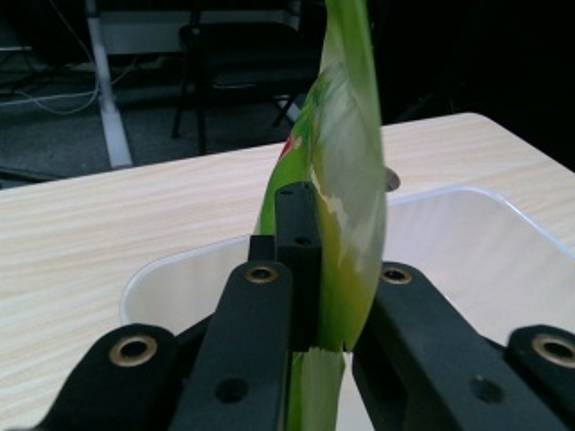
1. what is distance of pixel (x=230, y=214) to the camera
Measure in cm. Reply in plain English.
I'd say 34.2 centimetres.
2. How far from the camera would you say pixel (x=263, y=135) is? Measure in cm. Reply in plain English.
159.3 centimetres, roughly.
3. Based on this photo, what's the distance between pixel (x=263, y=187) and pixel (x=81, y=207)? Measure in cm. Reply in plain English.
Somewhere around 16.0 centimetres.
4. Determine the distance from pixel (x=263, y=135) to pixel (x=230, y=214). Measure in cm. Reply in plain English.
Best guess: 129.3 centimetres.
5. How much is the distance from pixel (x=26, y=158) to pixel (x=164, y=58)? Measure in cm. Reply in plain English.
Around 87.3 centimetres.
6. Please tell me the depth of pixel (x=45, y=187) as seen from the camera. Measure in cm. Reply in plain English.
Depth: 33.6 centimetres.
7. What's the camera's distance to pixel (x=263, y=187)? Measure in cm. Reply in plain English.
Around 37.5 centimetres.
